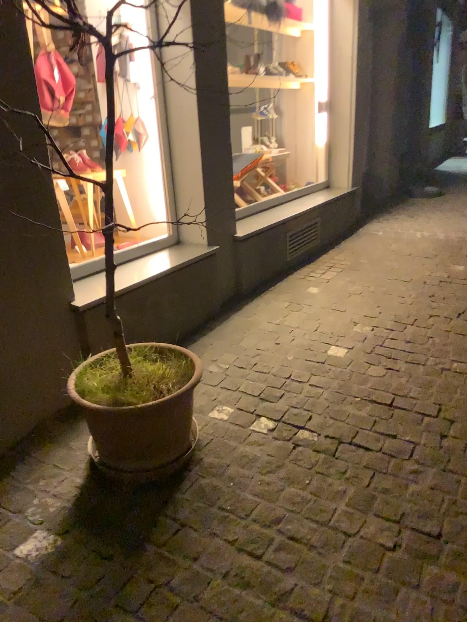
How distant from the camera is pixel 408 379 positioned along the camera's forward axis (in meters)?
2.47

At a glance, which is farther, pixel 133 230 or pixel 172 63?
pixel 133 230

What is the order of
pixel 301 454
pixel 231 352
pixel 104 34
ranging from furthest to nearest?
pixel 231 352, pixel 301 454, pixel 104 34

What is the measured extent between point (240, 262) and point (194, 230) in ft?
1.45

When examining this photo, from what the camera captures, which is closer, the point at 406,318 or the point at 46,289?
the point at 46,289

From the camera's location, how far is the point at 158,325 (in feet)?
9.11

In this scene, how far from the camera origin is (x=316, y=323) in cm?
307

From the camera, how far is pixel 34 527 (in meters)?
1.70

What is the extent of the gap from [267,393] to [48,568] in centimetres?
117

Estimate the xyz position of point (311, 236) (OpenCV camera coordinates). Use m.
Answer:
(0.67, -0.58, 4.38)

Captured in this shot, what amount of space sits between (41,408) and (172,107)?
1830 mm

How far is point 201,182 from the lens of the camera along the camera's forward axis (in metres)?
3.08

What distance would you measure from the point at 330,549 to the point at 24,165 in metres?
1.61

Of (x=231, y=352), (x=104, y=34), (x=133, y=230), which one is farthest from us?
(x=133, y=230)

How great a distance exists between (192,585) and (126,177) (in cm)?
254

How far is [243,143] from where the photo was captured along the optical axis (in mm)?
4551

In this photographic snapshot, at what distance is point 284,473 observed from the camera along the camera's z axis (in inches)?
74.4

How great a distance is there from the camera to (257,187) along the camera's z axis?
447cm

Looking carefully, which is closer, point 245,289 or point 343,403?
point 343,403

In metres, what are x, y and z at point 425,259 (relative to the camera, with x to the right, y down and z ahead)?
(1.54, -0.35, 4.10)

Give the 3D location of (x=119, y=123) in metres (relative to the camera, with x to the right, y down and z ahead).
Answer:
(-0.69, -1.10, 3.16)

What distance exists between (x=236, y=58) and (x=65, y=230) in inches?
91.6

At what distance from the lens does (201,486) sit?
184 cm
